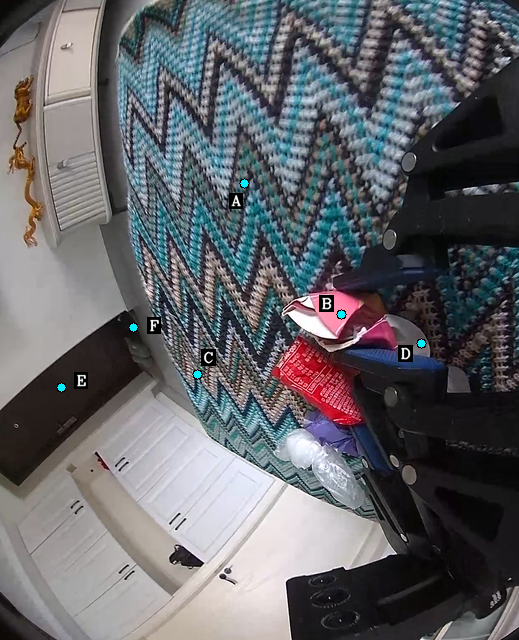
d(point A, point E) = 2347 millimetres
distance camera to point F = 1717 millimetres
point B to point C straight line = 222 millimetres
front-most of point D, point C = Point D
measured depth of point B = 103 millimetres
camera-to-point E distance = 1650 millimetres
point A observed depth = 122 millimetres
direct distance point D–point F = 1889 millimetres
